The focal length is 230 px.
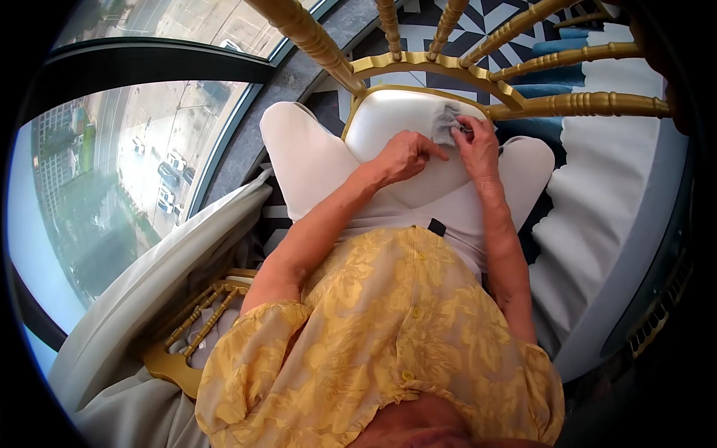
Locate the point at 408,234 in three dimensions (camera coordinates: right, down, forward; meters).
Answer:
(0.071, 0.021, 0.326)

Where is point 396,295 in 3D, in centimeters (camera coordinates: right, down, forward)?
(4.2, 8.8, 25.3)

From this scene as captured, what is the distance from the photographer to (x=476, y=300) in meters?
0.25

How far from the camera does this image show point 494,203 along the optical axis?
33.7cm

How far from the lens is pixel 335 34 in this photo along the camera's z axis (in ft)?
1.88

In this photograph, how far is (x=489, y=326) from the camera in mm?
223

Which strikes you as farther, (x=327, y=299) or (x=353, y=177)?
(x=353, y=177)

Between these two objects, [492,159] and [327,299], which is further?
[492,159]

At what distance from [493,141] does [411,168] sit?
167 millimetres

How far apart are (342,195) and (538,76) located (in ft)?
2.73

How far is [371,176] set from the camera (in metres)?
0.35

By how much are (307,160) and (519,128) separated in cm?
68.6

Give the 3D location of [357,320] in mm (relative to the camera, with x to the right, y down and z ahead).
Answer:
(-3, 96, 203)

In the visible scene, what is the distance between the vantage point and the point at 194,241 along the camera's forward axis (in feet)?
1.57

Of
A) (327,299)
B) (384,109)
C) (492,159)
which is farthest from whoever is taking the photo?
(384,109)

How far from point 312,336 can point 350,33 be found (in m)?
0.81

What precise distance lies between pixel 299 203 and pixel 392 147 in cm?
23.0

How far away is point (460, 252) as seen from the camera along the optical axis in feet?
1.30

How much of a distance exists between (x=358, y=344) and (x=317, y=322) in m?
0.05

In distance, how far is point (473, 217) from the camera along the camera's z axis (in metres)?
0.43

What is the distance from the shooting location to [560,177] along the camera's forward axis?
40.1 cm

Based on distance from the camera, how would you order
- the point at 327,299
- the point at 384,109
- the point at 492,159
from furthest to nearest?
the point at 384,109
the point at 492,159
the point at 327,299
